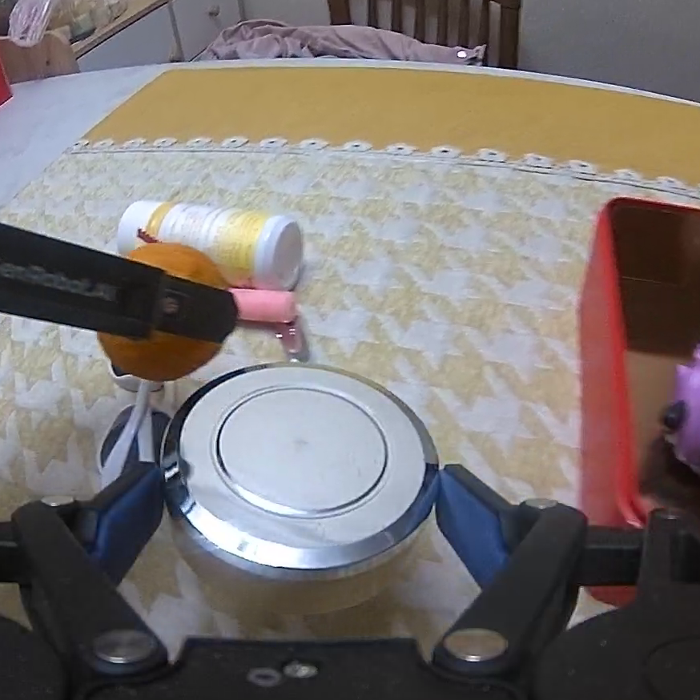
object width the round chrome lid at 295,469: 61 millimetres
